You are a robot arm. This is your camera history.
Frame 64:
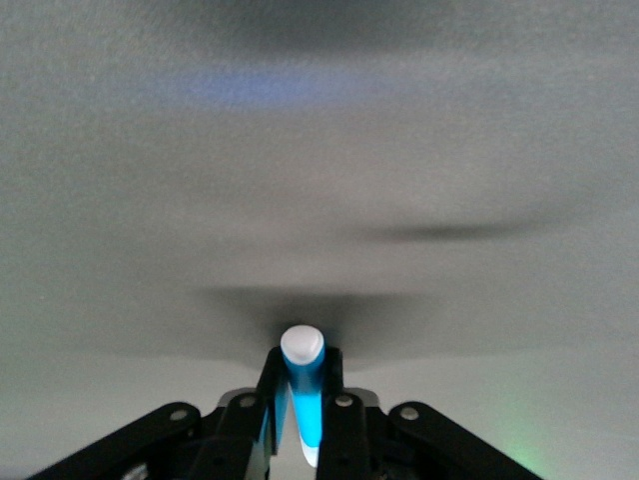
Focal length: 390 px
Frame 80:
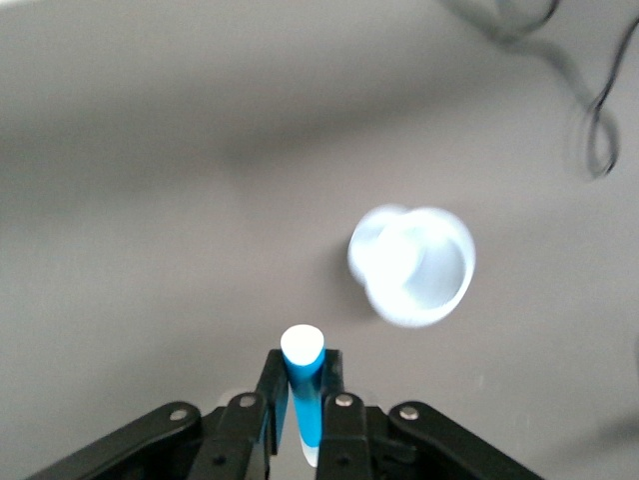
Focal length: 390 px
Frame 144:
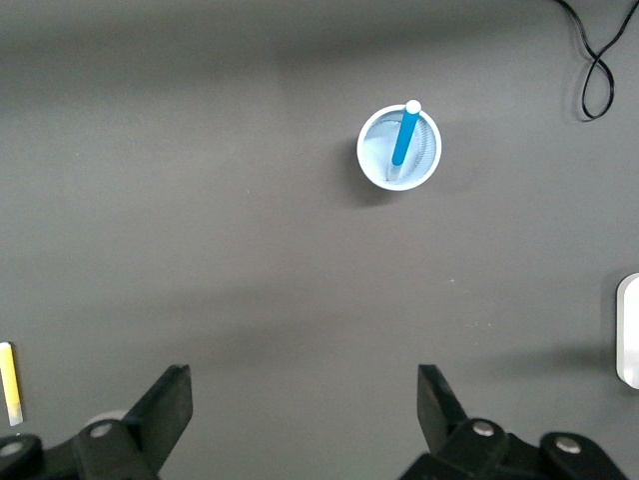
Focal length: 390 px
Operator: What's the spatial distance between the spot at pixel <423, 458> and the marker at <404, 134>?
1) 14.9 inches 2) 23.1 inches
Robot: 1
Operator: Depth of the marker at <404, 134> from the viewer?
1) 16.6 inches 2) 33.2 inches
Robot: 1
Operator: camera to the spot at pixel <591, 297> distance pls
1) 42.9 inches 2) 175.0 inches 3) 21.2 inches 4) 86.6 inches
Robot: 3
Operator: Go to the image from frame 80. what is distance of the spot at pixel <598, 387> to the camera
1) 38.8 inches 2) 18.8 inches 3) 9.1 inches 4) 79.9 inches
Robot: 2
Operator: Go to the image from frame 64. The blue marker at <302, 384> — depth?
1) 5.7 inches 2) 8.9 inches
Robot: 1
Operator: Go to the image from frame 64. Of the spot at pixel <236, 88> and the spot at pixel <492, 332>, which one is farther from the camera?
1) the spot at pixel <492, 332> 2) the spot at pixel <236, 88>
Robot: 1
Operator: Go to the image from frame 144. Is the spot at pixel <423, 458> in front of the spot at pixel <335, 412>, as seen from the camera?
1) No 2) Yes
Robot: 2
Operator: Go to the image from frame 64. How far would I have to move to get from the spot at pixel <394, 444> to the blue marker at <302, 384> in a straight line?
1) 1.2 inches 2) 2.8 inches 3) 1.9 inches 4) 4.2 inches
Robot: 3
